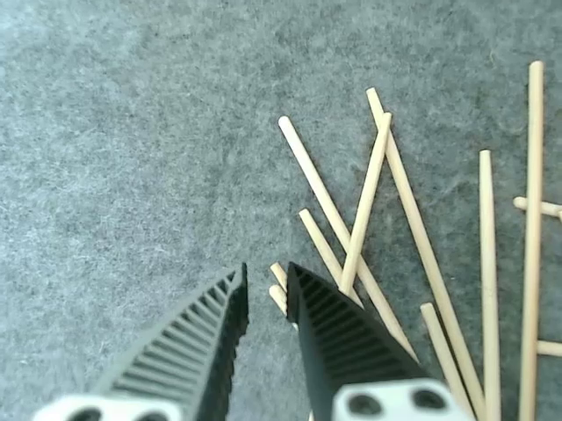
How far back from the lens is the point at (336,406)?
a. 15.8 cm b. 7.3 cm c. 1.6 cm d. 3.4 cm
b. 7.3 cm
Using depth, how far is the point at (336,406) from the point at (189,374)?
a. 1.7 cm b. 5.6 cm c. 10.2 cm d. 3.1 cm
d. 3.1 cm
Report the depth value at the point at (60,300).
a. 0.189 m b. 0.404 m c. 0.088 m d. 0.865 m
a. 0.189 m
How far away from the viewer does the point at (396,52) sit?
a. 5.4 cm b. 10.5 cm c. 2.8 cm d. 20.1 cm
d. 20.1 cm
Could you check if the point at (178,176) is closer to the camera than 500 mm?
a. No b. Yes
b. Yes
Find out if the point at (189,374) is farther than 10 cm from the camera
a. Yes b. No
b. No
